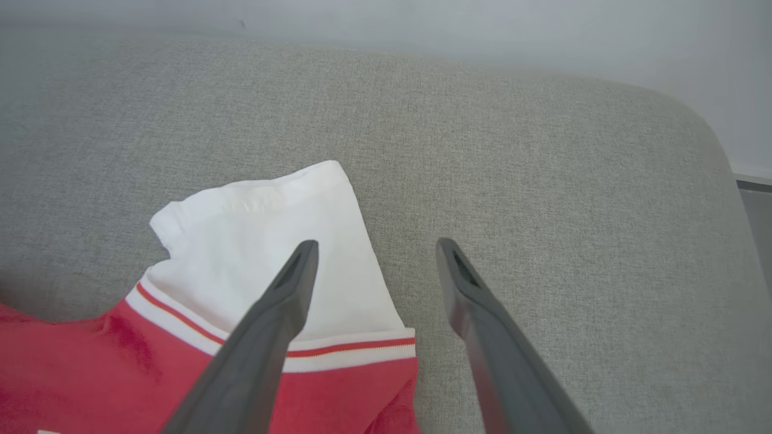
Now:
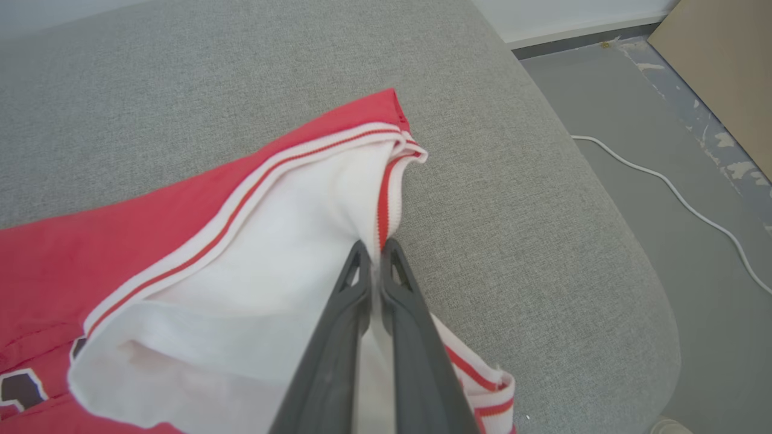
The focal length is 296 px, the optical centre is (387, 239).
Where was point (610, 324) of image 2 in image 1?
out of view
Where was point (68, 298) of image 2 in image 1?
out of view
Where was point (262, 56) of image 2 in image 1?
[546, 238]
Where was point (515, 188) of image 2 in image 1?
out of view
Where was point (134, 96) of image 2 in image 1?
[403, 243]
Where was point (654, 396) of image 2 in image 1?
out of view
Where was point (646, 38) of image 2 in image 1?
out of view
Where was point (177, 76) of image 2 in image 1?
[452, 233]
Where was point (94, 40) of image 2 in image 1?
[359, 122]
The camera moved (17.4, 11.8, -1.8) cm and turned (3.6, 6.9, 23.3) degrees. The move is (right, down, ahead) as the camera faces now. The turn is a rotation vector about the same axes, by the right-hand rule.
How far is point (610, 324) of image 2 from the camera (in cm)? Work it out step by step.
Same point in image 1: out of view, so can't triangulate
Estimated depth ≈ 17.9 cm
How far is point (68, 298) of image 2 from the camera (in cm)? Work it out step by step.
Same point in image 1: out of view, so can't triangulate
Estimated depth ≈ 14.9 cm
